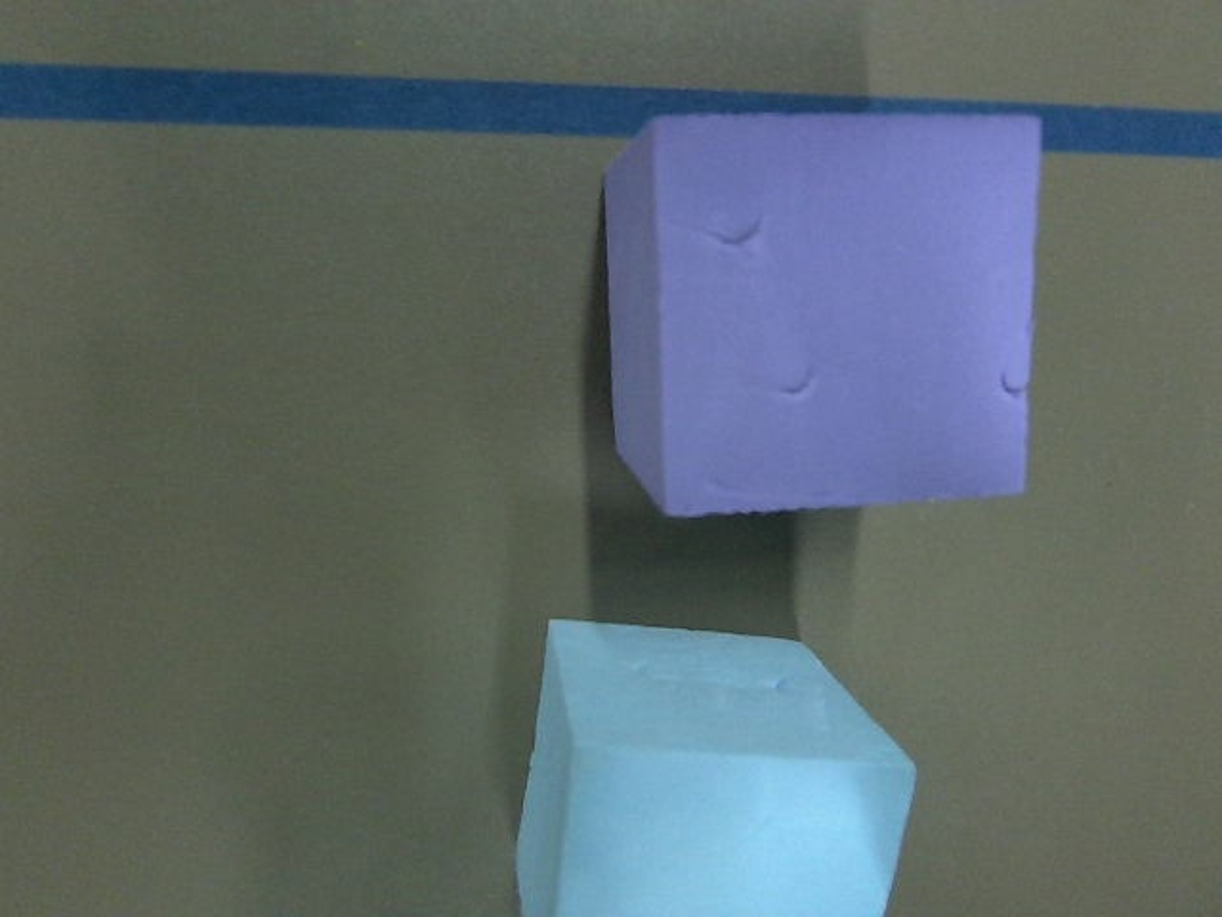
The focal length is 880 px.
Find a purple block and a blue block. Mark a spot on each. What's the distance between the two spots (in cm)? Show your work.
Purple block: pixel (825, 306), depth ≈ 13.5 cm
Blue block: pixel (707, 784), depth ≈ 13.3 cm
Offset across the image ≈ 7.5 cm
Depth offset = 13.5 − 13.3 = 0.2 cm
Total distance = √(offset across the image² + depth offset²) = √(7.5² + 0.2²) = 7.5 cm
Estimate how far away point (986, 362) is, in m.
0.140
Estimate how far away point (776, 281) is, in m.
0.133
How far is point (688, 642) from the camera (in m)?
0.196
